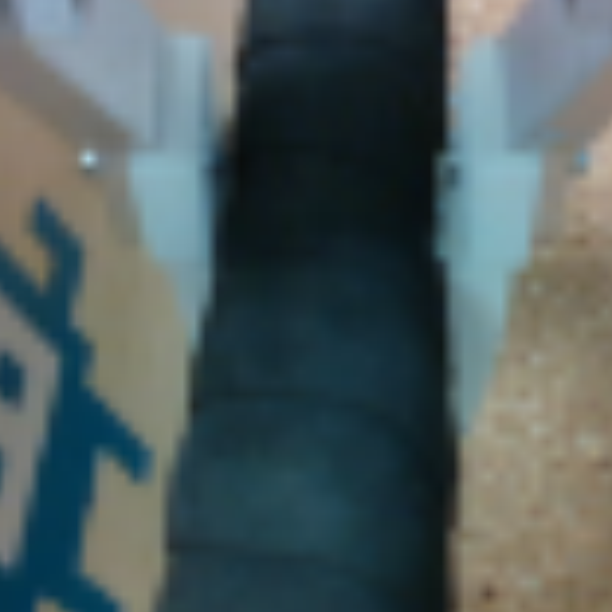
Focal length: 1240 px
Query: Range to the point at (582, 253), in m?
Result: 0.312 metres
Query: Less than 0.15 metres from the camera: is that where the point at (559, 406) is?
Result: No
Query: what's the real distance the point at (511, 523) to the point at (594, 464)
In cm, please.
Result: 2.3 centimetres
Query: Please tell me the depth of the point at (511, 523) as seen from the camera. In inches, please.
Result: 10.9 inches
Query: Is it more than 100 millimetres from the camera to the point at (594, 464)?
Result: Yes
